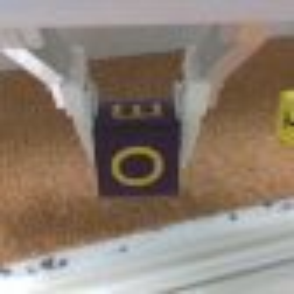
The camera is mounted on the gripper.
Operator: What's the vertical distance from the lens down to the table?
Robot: The camera is at 13.6 centimetres.
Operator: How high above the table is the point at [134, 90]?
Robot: It's 0.0 centimetres up.
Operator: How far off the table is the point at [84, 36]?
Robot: Its height is 2.4 centimetres.
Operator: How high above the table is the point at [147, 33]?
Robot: Its height is 1.8 centimetres.
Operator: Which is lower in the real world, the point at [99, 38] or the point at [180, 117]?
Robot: It's the point at [99, 38].
